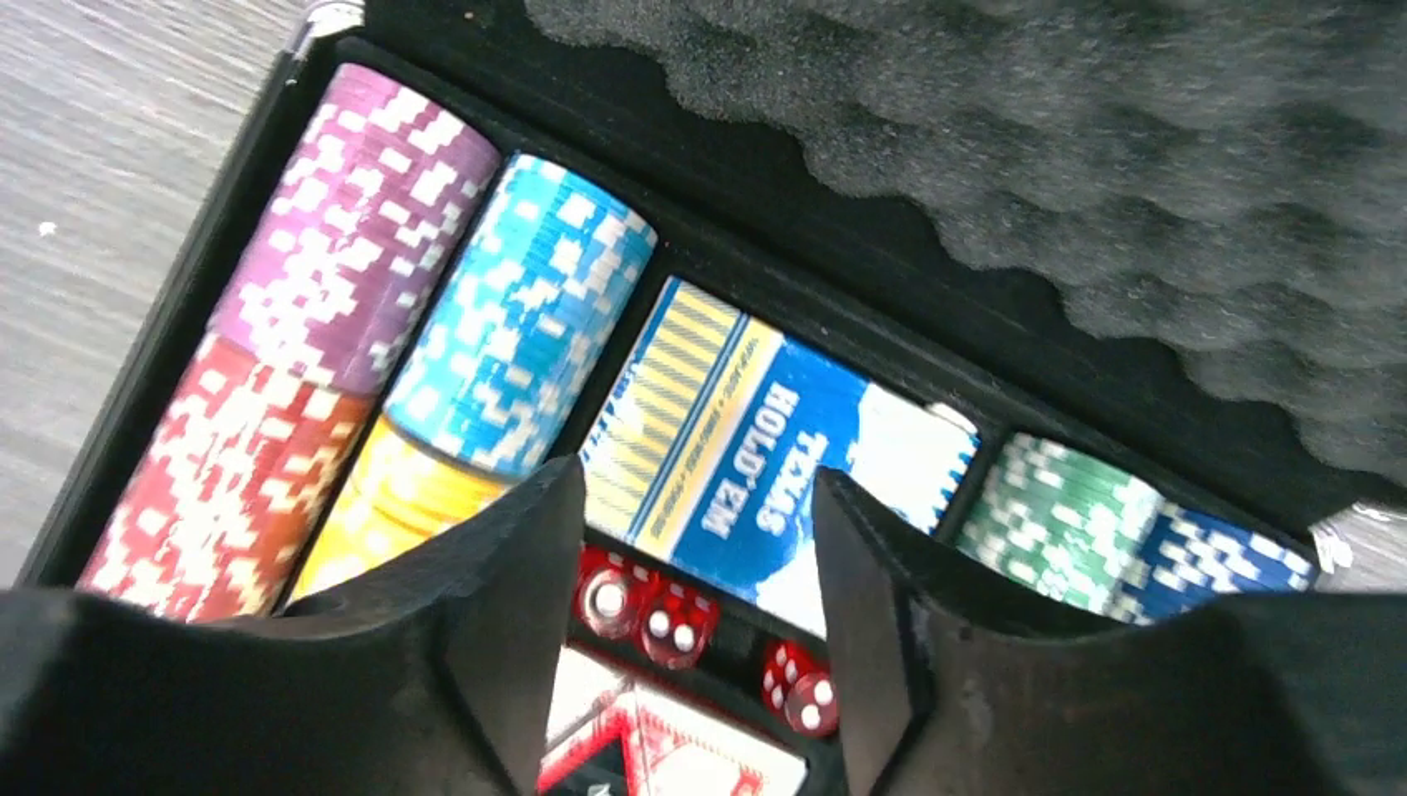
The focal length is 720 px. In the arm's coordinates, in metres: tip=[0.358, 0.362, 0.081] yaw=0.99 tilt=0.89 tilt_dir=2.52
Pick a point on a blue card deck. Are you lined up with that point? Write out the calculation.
Blue card deck: at (747, 446)
Where the gripper would land if it went straight down: (689, 468)
Error right in the image ≈ 0.015 m
Error up in the image ≈ 0.005 m
Image right, in the arm's axes = (cos(yaw), sin(yaw)) = (cos(0.99), sin(0.99)) = (0.549, 0.836)
Image up, in the arm's axes = (-sin(yaw), cos(yaw)) = (-0.836, 0.549)
Move = error right × image right + error up × image up = 0.015 × (0.549, 0.836) + 0.005 × (-0.836, 0.549) = (0.004, 0.015) m
Target = tip + move = (0.358, 0.362) + (0.004, 0.015) = (0.362, 0.377) m
Distance to move = √(0.004² + 0.015²) = 0.016 m
Lined up (within 0.02 m)? 0.016 < 0.02, so yes
